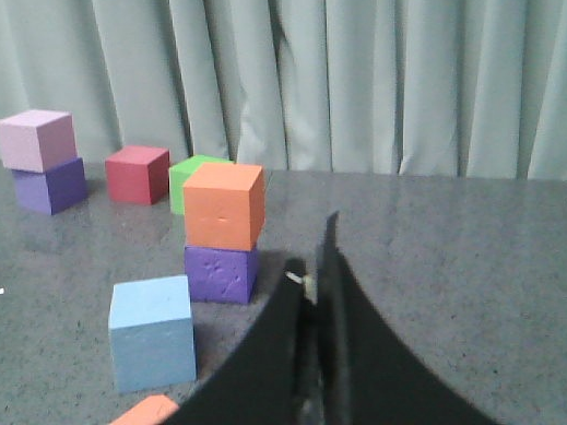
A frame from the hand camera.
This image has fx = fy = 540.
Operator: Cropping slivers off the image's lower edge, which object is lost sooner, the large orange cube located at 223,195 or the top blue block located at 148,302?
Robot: the top blue block
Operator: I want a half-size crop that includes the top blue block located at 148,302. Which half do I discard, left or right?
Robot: right
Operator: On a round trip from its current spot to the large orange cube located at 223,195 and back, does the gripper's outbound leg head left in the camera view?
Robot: yes
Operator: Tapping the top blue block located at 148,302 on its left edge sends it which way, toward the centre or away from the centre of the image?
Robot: toward the centre
